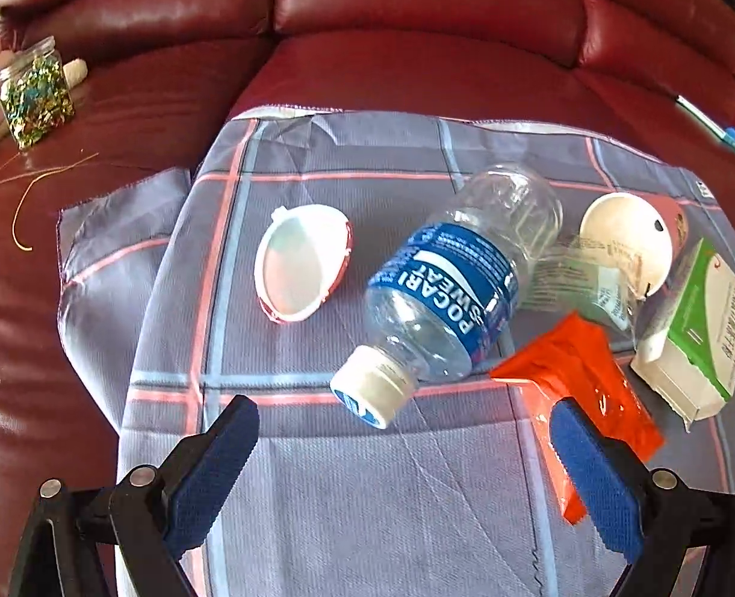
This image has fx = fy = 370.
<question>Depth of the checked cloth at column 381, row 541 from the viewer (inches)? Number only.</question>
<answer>5.7</answer>
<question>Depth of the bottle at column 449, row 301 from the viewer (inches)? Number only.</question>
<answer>5.6</answer>
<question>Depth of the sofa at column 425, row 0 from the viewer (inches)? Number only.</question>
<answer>22.5</answer>
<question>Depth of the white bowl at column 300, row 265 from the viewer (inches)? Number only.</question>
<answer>8.3</answer>
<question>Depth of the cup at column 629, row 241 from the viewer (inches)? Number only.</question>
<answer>7.8</answer>
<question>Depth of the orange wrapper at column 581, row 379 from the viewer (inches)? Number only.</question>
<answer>6.2</answer>
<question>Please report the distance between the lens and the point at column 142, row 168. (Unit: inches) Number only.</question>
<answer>12.3</answer>
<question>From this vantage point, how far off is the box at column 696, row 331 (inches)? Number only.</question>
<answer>6.8</answer>
